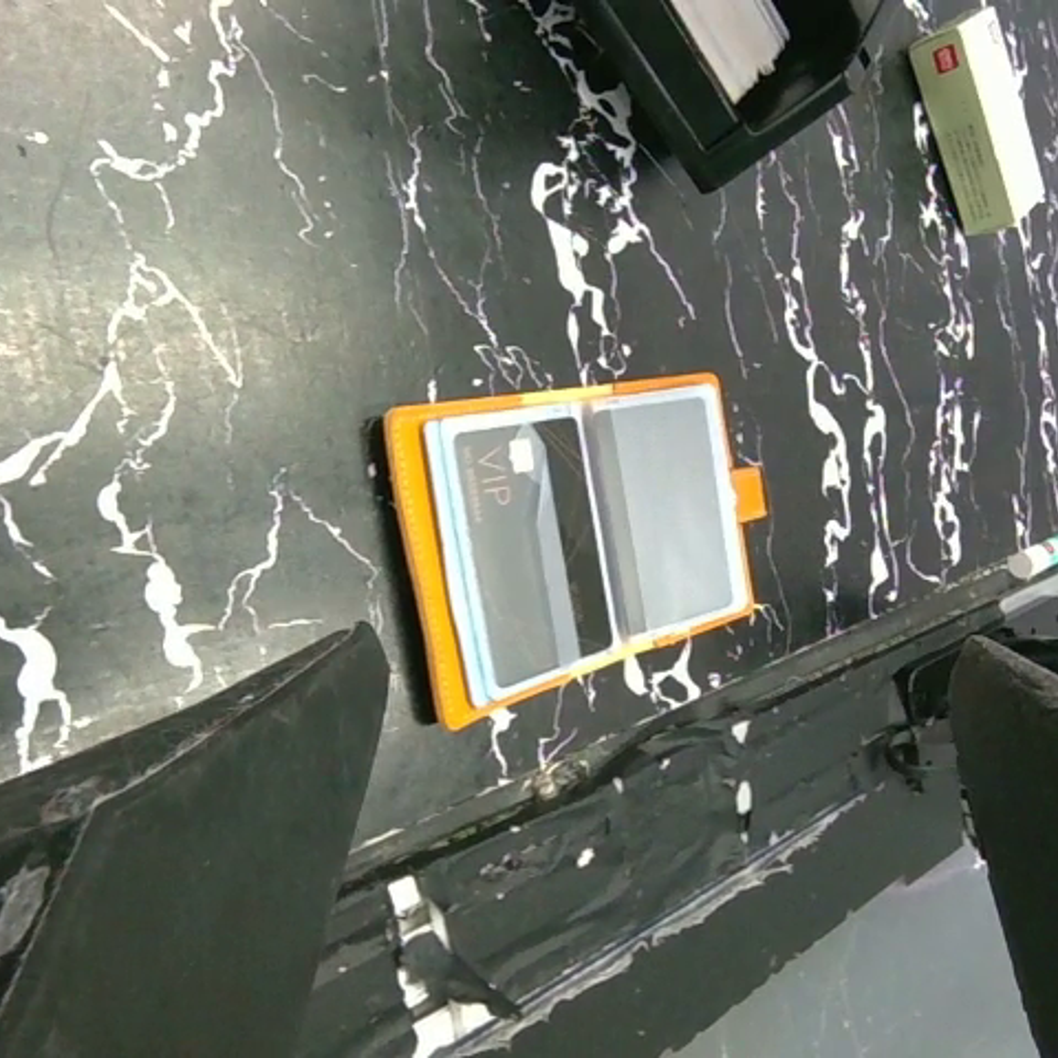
Prompt: Tell me how long the dark VIP card is, end to end. (Unit: inches)
Response: 3.3

